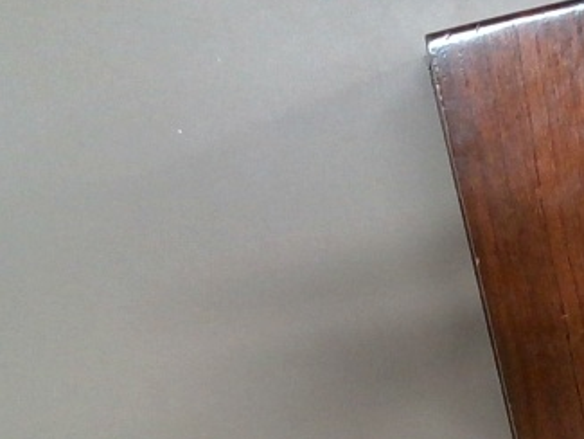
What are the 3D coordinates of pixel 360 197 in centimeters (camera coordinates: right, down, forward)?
(5.5, -1.8, 55.3)

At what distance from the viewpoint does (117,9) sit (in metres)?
0.56

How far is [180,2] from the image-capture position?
21.67 inches

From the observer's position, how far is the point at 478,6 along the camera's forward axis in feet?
1.68

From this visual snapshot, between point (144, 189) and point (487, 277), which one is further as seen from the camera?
point (144, 189)

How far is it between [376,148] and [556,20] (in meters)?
0.24

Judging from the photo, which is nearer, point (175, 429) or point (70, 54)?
point (70, 54)

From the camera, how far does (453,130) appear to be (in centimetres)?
32.7

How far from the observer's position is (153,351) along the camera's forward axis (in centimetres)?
60.6

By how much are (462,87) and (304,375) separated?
33.4cm

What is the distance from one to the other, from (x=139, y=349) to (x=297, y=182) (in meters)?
0.20

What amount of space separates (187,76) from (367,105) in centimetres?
14.1

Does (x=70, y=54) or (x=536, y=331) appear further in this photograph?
(x=70, y=54)

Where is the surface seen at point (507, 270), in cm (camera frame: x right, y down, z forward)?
(10.6, 2.6, 33.4)

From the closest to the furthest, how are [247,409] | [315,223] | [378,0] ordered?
1. [378,0]
2. [315,223]
3. [247,409]

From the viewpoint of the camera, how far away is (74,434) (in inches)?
24.85

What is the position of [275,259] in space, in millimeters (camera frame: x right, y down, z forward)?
(-11, 33, 574)

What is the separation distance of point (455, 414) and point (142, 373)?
26.4cm

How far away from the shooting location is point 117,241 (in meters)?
0.59

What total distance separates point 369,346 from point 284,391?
8.2 cm

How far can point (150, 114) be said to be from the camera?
1.871 ft

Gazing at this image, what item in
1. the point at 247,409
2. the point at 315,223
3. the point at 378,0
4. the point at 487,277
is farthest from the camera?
the point at 247,409

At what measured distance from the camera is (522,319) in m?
0.34
